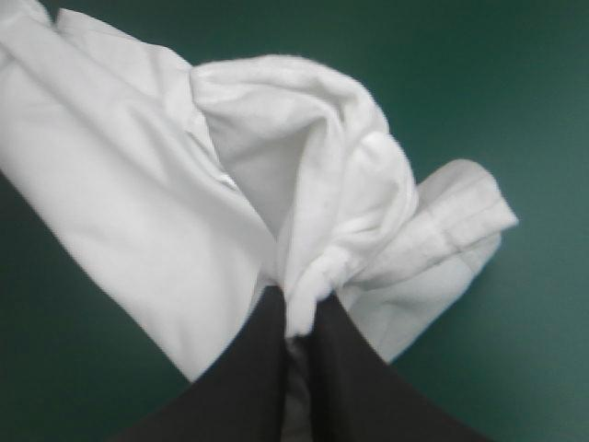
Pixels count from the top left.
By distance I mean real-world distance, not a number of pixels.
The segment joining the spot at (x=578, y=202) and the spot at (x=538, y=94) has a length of 2.5 inches.
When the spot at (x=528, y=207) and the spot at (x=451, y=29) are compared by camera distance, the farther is the spot at (x=451, y=29).
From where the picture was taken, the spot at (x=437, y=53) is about 10.9 inches away.
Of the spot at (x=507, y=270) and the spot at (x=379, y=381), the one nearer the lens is the spot at (x=379, y=381).
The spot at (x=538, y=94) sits 9.9 inches from the camera.
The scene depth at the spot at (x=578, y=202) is 9.1 inches.
